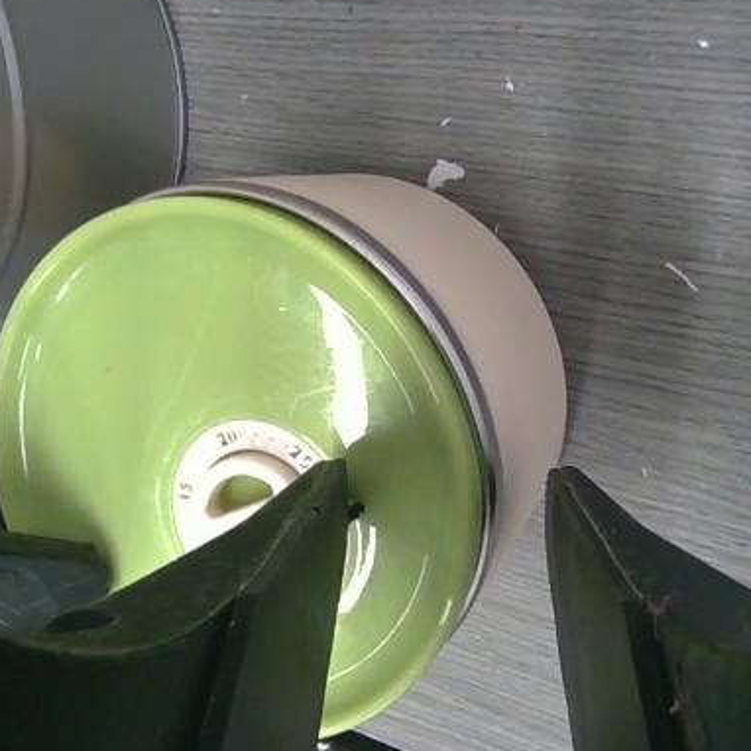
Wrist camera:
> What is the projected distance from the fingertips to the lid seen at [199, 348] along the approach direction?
2.3 centimeters
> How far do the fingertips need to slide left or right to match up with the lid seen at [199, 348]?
left 4.9 centimeters
